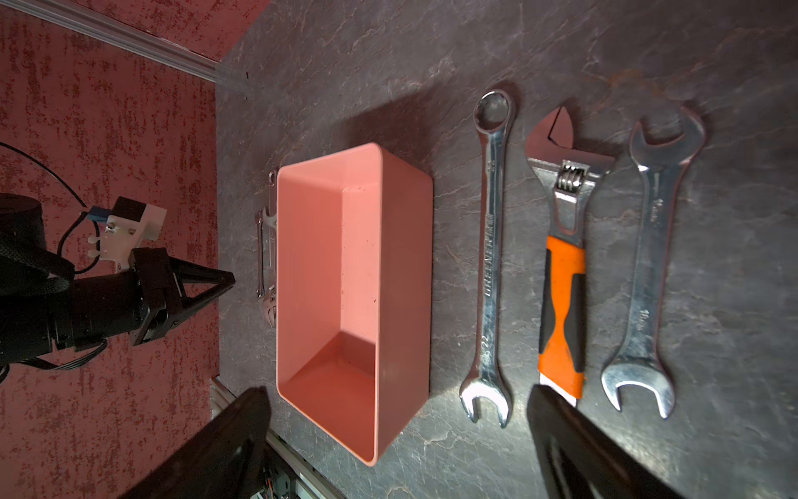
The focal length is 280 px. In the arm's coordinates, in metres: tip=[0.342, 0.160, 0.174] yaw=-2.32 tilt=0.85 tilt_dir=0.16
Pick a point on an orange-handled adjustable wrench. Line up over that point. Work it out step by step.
Orange-handled adjustable wrench: at (561, 277)
Going straight down, the gripper lands at: (538, 319)
Error right in the picture ≈ 0.019 m
Error up in the picture ≈ 0.033 m
Picture right, in the arm's axes = (cos(yaw), sin(yaw)) = (cos(-2.32), sin(-2.32)) = (-0.681, -0.732)
Picture up, in the arm's axes = (-sin(yaw), cos(yaw)) = (0.732, -0.681)
Move = error right × picture right + error up × picture up = 0.019 × (-0.681, -0.732) + 0.033 × (0.732, -0.681) = (0.011, -0.036) m
New position = tip + move = (0.342, 0.160) + (0.011, -0.036) = (0.353, 0.124) m
Length of the move = √(0.011² + (-0.036)²) = 0.038 m
Lined up to begin with (within 0.02 m)? 0.038 ≥ 0.02, so no
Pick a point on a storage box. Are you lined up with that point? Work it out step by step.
Storage box: at (314, 259)
Going straight down, the gripper lands at: (538, 319)
Error right in the picture ≈ -0.230 m
Error up in the picture ≈ 0.039 m
Picture right, in the arm's axes = (cos(yaw), sin(yaw)) = (cos(-2.32), sin(-2.32)) = (-0.681, -0.732)
Picture up, in the arm's axes = (-sin(yaw), cos(yaw)) = (0.732, -0.681)
Move = error right × picture right + error up × picture up = -0.230 × (-0.681, -0.732) + 0.039 × (0.732, -0.681) = (0.185, 0.142) m
New position = tip + move = (0.342, 0.160) + (0.185, 0.142) = (0.527, 0.302) m
Length of the move = √(0.185² + 0.142²) = 0.233 m
Lined up (within 0.02 m)? 0.233 ≥ 0.02, so no
